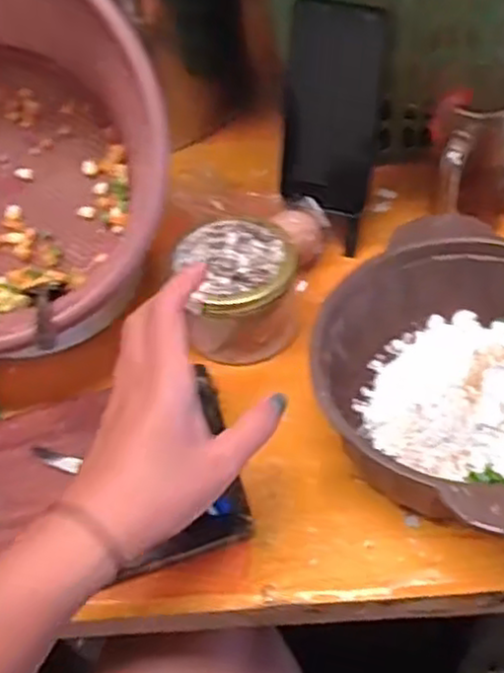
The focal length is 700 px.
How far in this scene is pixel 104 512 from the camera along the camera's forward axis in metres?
0.348

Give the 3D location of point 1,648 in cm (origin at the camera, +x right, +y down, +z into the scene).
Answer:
(-11.3, 14.4, 32.8)

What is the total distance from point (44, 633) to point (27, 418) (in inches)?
9.06

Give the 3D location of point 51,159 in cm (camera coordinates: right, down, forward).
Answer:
(-16.0, -14.1, 62.3)

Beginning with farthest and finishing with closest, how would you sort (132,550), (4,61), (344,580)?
(4,61), (344,580), (132,550)

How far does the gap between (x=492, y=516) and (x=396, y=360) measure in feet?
0.629

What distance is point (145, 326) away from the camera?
0.403 metres

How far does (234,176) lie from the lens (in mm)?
670

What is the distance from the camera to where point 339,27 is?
0.554 metres

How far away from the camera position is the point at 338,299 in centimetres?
48.1

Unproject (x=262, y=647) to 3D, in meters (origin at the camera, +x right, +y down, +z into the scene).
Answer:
(0.010, 0.255, 0.554)

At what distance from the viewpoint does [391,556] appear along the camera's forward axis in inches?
17.08

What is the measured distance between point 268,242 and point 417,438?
0.610ft

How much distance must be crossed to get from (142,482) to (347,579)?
0.516 ft

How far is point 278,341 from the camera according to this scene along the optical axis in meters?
0.569

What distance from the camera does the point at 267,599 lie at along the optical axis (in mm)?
427

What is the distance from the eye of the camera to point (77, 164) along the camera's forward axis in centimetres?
62.6

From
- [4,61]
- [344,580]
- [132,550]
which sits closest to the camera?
[132,550]

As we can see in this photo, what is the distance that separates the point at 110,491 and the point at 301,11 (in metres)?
0.394

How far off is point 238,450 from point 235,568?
0.105 metres

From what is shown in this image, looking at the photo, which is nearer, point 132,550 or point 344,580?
point 132,550

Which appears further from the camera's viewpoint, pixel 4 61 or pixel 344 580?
pixel 4 61
